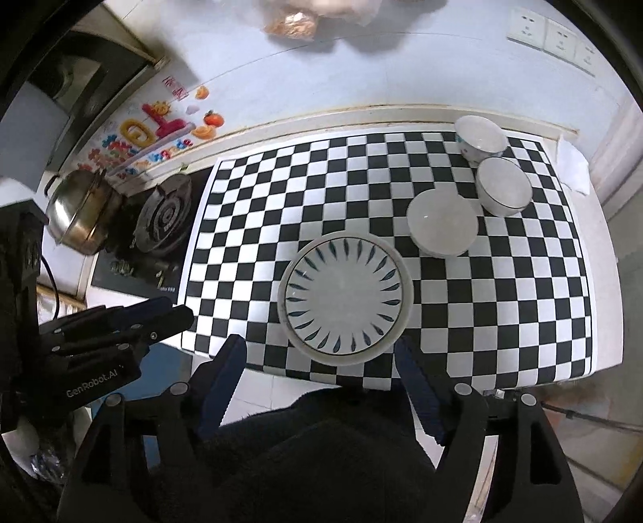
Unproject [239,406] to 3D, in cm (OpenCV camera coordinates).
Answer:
(-44.1, 73.9, 118.2)

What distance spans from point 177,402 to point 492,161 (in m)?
0.502

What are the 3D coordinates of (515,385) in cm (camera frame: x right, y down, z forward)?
(31.1, 17.9, 27.0)

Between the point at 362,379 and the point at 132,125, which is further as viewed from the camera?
the point at 132,125

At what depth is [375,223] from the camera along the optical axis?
426 millimetres

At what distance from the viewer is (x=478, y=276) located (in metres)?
0.344

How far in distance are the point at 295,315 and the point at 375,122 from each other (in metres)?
0.470

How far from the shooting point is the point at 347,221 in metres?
0.444

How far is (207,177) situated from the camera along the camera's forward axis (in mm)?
599

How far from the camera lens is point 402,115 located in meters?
0.463

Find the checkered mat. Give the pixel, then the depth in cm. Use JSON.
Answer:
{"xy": [281, 201], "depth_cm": 50.4}

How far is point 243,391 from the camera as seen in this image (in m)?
1.200

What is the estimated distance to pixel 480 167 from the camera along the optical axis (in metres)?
0.332

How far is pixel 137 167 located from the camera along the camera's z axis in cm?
70.0

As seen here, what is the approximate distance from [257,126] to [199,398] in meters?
0.663

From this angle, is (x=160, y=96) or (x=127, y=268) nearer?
(x=160, y=96)

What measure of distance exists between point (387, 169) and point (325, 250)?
0.219m

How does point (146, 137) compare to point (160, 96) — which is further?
point (146, 137)
